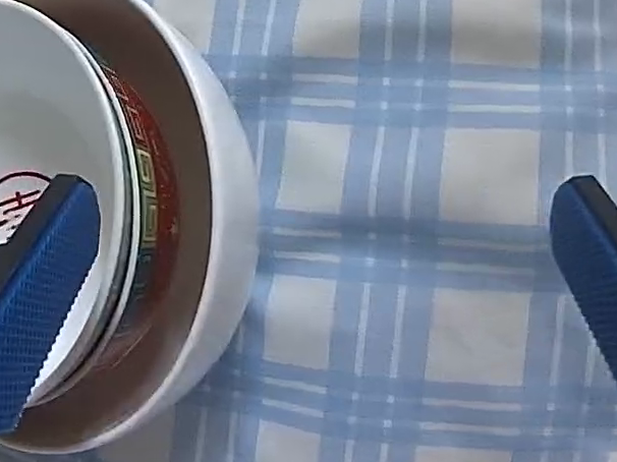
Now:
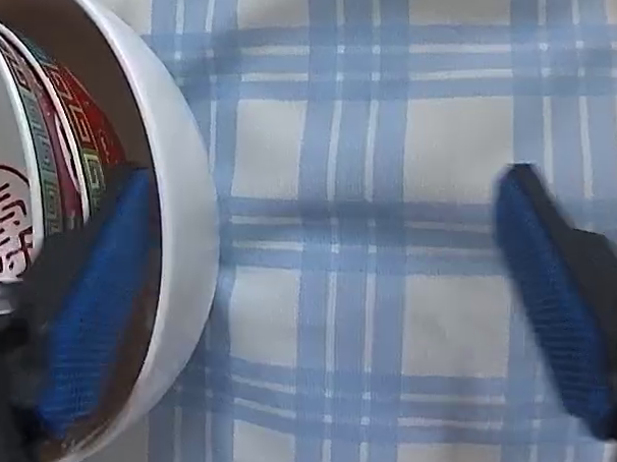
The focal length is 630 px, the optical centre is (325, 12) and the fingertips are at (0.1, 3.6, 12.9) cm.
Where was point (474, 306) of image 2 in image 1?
[496, 319]
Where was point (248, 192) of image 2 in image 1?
[293, 206]
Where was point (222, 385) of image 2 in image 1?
[250, 386]
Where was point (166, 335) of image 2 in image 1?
[203, 333]
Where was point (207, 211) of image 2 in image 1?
[251, 220]
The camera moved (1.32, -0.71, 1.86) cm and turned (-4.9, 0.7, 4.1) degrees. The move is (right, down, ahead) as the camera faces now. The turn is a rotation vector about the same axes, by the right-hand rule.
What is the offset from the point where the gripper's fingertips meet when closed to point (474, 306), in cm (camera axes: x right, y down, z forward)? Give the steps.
Match in image 1: (496, 319)
Lens distortion: too large to triangulate
Depth ≈ 15.0 cm
Right of the camera ≈ 4.0 cm
Down from the camera ≈ 7.8 cm
Offset = (right, down, depth) − fingertips = (4.0, 7.8, 15.0) − (0.1, 3.6, 12.9) = (3.9, 4.2, 2.1) cm
Between the fingers? no
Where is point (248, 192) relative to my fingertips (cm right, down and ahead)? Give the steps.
Match in image 1: (293, 206)
Lens distortion: small
Without the rotation = (293, 206) rotated by (4.9, -0.7, -4.1) degrees = (298, 151)
Disparity in x = 298 − 248 = 50 px
Pixels from centre = 298 − 325 = -27 px
Depth = (focal length × move right − pixels from centre × move ahead) / disparity = (630 × 1.32 − (-27) × 1.86) / 50 = (831.6 − (-50.22)) / 50 = 881.82 / 50 = 17.6 cm
Right of the camera ≈ -2.2 cm
Down from the camera ≈ 5.2 cm
Offset = (right, down, depth) − fingertips = (-2.2, 5.2, 17.6) − (0.1, 3.6, 12.9) = (-2.3, 1.6, 4.7) cm
Between the fingers? no
